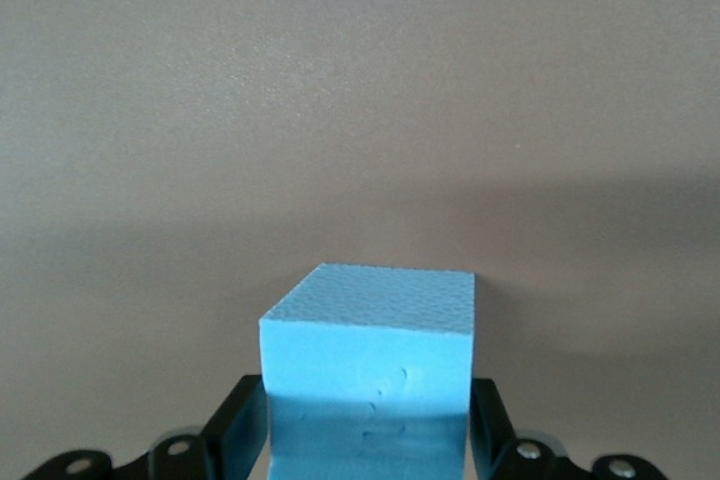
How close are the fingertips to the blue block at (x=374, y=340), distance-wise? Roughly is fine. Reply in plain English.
About 4 centimeters from the blue block at (x=374, y=340).

